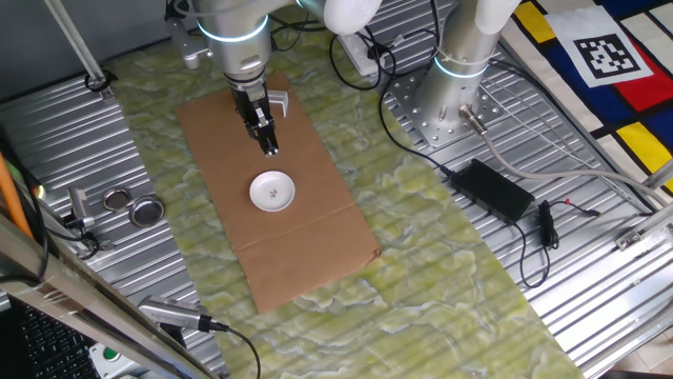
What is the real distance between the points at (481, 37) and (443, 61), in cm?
11.9
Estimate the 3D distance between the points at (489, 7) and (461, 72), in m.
0.20
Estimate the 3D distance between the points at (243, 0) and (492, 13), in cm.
51.0
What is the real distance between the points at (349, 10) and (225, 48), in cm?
20.2
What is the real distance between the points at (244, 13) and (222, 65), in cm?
11.8
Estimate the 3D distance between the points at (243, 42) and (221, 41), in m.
0.03
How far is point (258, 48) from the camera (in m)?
0.73
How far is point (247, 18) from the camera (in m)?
0.67
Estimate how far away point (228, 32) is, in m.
0.68
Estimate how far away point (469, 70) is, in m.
1.07
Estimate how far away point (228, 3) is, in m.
0.63
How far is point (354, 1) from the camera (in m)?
0.63
